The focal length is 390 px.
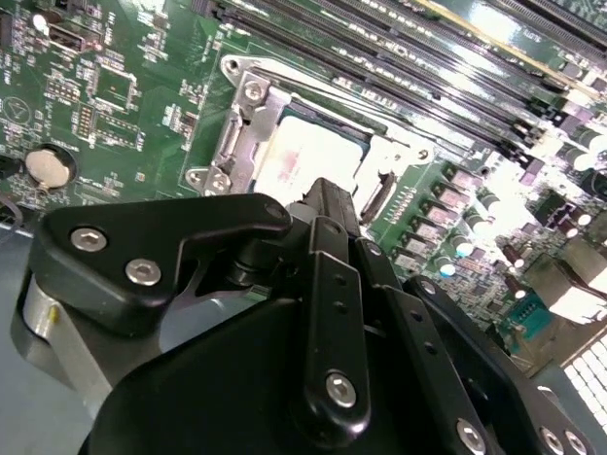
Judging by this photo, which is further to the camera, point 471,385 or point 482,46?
point 482,46

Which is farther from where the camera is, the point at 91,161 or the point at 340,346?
the point at 91,161

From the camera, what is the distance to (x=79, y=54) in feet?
0.533

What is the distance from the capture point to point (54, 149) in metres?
0.182

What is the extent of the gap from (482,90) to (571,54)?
3.7 centimetres

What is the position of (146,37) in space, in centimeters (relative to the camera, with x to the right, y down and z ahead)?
(-6.6, -7.9, 15.8)

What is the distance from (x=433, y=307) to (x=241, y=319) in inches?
2.41

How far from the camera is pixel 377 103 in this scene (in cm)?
16.9

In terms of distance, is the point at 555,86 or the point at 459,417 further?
the point at 555,86

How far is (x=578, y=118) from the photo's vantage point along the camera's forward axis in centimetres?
15.5

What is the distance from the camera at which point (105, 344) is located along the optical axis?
0.226ft

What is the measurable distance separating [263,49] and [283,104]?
2.4 centimetres

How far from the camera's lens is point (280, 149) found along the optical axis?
0.175m

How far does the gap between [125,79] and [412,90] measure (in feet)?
0.412

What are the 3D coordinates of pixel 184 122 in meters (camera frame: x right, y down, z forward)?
(-0.055, -0.048, 0.177)

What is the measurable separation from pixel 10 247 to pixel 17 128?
6.0cm

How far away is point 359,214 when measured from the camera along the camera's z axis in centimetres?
19.5

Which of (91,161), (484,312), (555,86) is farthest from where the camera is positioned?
(484,312)

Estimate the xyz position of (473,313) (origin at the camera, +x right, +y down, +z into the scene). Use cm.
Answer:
(10.3, 5.3, 23.5)

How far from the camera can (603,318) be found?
195 mm

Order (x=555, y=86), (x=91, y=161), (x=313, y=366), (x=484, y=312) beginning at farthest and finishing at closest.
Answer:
(x=484, y=312), (x=91, y=161), (x=555, y=86), (x=313, y=366)

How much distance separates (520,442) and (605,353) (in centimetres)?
14.8

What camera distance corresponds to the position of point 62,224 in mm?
74
